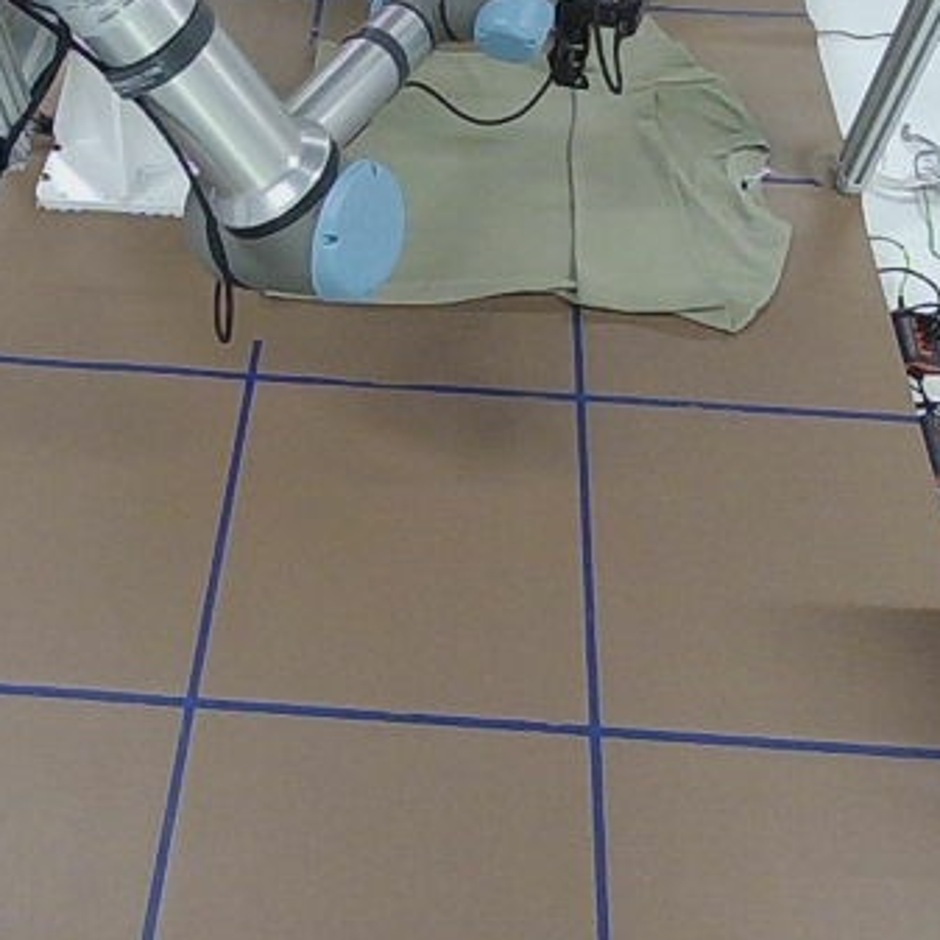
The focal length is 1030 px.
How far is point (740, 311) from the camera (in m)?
1.303
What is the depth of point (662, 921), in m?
0.911
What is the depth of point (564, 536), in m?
1.129
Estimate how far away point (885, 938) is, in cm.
90.2
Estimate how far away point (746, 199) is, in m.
1.429
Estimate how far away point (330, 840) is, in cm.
95.1
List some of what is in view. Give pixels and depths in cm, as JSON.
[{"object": "orange black electronics board", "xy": [921, 338], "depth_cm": 137.4}]
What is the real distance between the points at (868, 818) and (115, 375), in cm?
93.6
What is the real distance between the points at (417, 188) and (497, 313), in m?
0.252
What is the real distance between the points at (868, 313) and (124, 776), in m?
1.040
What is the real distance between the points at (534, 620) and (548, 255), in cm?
52.0
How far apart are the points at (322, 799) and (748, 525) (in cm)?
54.7
